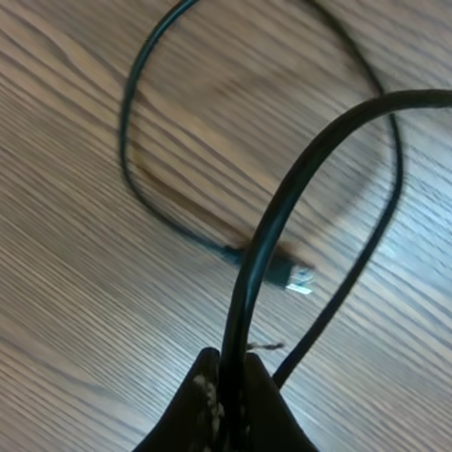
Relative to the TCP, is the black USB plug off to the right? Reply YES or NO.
YES
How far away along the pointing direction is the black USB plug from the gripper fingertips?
10.9 cm
